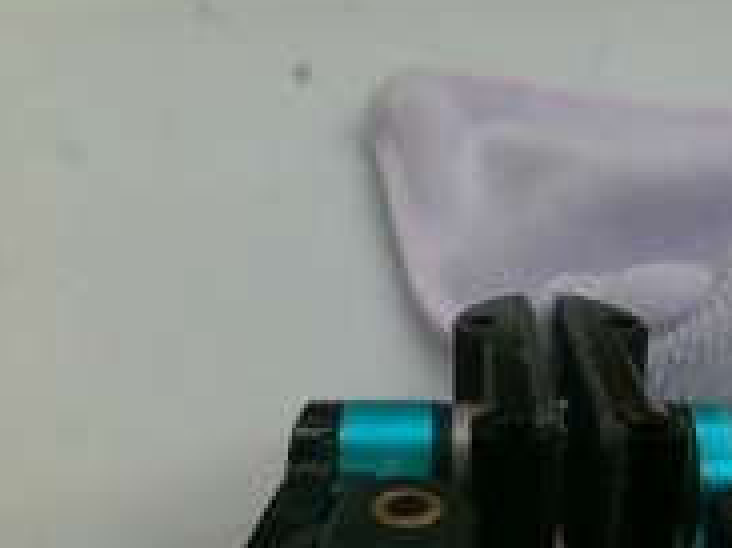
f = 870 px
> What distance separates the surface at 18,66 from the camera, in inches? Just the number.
8
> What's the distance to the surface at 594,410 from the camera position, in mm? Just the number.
82
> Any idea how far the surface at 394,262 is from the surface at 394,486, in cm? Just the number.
11
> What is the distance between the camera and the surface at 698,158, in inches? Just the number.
8
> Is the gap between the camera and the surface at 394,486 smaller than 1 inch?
No
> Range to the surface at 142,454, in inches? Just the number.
6
